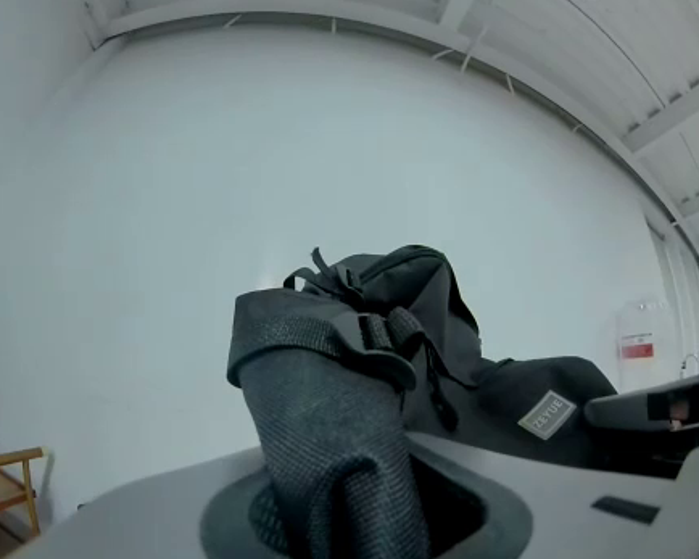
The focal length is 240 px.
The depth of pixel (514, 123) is 44.0 in.
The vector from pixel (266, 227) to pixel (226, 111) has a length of 21.3 in.
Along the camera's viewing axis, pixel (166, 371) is 18.4 in out.
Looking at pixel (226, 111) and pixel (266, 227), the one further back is pixel (226, 111).
